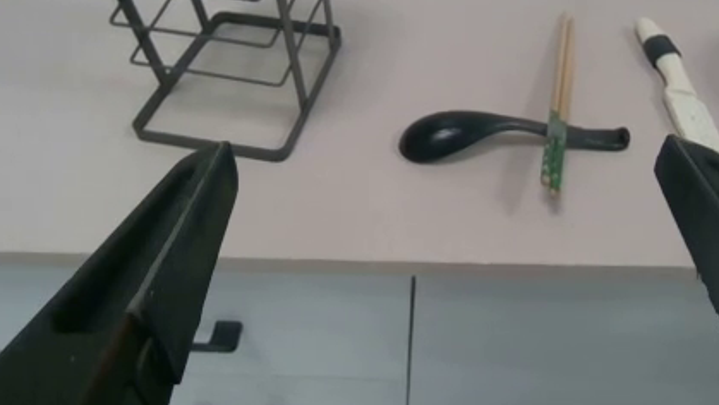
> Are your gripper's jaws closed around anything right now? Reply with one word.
No
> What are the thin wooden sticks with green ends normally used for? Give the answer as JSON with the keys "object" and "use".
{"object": "chopsticks", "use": "picking up and eating food"}
> does the camera sit more than 500 mm from the black spoon at (448, 134)
Nope.
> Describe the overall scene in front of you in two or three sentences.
A pale countertop holds a dark wire rack, a black spoon with a pair of wooden chopsticks lying across its handle, and a white object with a black band at the right. Below the counter edge are light grey cabinet fronts, one with a dark handle. Dark gripper jaws show at the left and right edges of the view.
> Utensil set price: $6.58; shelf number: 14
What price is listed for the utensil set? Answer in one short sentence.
The utensil set is priced at $6.58.
